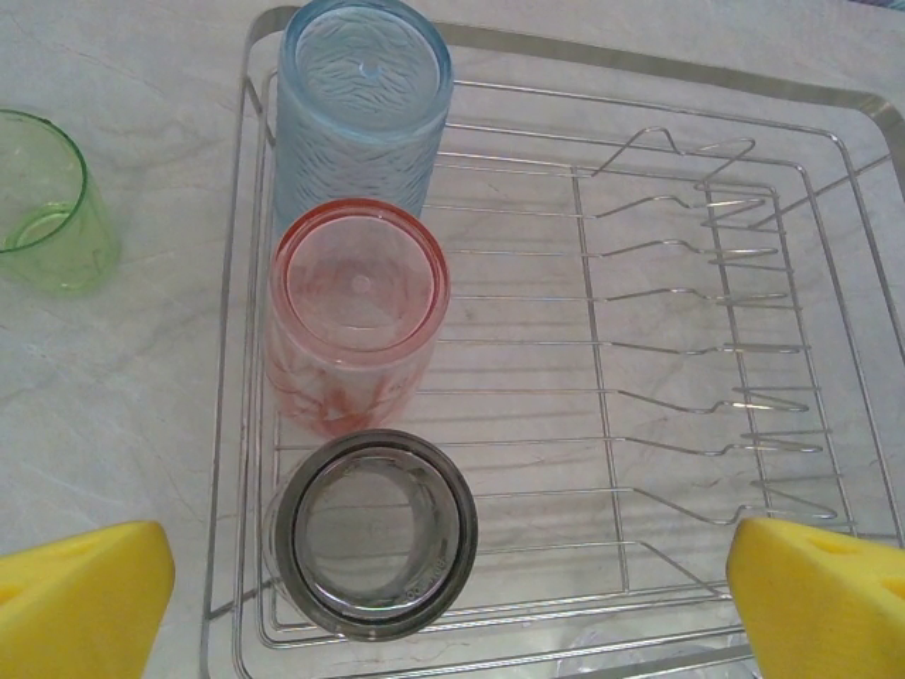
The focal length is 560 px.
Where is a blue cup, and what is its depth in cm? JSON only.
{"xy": [365, 70], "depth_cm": 20.6}
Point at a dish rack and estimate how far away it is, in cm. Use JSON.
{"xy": [668, 364], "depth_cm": 39.1}
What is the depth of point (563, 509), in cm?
34.4
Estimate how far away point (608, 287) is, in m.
0.397
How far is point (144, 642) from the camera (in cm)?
8.6
